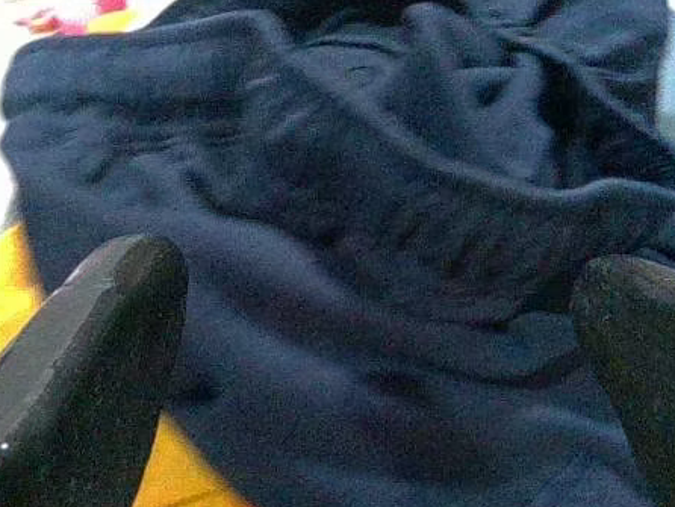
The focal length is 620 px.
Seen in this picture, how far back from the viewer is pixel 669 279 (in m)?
0.085

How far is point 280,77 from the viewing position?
0.139 m

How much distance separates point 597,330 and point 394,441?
8.5 centimetres

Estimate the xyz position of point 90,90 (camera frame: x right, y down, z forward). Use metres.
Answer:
(-0.073, -0.048, 0.181)

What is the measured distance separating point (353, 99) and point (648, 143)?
9.8 cm

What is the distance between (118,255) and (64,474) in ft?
0.110

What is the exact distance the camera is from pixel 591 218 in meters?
0.148

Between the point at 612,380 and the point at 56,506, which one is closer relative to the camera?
the point at 56,506

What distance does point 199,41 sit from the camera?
16.6cm

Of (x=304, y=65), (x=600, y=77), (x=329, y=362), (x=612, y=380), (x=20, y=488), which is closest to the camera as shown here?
(x=20, y=488)

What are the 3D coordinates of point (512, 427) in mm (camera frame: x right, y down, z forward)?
(48, 48, 170)

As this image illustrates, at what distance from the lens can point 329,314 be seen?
0.161 meters

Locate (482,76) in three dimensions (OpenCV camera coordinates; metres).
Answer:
(0.042, -0.051, 0.176)

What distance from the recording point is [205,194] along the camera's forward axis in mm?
171

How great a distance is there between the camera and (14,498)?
0.186 feet

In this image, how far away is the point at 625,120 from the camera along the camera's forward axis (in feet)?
0.594

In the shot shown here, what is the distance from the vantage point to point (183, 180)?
0.560 ft

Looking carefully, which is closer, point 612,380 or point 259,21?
point 612,380

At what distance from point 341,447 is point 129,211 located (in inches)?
3.38

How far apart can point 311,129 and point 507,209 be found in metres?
0.048

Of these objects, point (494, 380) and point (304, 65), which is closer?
point (304, 65)

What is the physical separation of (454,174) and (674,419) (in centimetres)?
7.0

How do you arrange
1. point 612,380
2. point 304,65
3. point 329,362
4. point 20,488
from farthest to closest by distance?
point 329,362, point 304,65, point 612,380, point 20,488
